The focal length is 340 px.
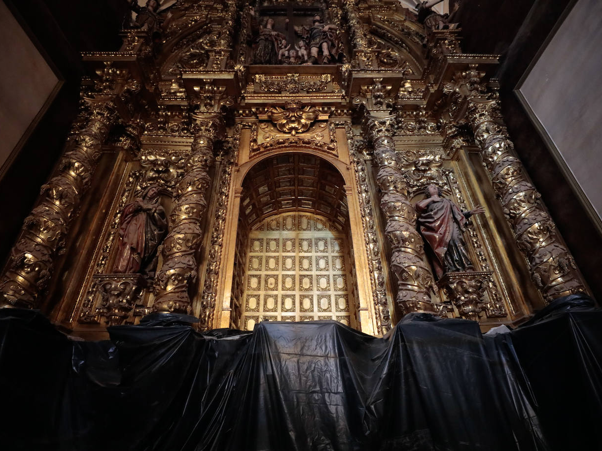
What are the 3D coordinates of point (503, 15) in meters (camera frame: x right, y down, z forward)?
(4.28, -4.46, 7.18)

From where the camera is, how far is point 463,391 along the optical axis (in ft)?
9.91

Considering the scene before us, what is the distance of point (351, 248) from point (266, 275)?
2.08 meters

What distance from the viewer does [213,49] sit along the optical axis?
828cm

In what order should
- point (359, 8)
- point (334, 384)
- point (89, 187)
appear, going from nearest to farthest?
point (334, 384) < point (89, 187) < point (359, 8)

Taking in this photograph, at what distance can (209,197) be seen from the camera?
6541 millimetres

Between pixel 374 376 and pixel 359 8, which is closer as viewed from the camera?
pixel 374 376

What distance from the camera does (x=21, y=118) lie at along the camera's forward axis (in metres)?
5.47

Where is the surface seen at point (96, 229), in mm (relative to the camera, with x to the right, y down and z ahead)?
(-3653, 75, 5964)

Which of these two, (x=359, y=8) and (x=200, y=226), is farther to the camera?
(x=359, y=8)

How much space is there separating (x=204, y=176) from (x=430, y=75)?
5862mm

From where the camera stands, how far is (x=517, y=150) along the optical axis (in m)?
6.49

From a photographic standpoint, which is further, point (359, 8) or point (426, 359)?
point (359, 8)

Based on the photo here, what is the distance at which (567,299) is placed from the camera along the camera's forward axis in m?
3.77

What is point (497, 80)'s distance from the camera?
7.38 meters

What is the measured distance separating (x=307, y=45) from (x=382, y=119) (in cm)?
428

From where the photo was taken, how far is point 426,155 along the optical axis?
7.21m

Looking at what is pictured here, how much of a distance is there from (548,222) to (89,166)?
7433 mm

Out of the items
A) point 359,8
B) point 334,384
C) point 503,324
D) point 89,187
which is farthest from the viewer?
point 359,8

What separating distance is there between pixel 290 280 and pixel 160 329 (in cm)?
414

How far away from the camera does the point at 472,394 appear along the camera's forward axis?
301 cm

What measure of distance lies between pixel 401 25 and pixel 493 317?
8646 millimetres

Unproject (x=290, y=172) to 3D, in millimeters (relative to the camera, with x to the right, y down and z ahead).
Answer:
(-257, -1238, 7857)
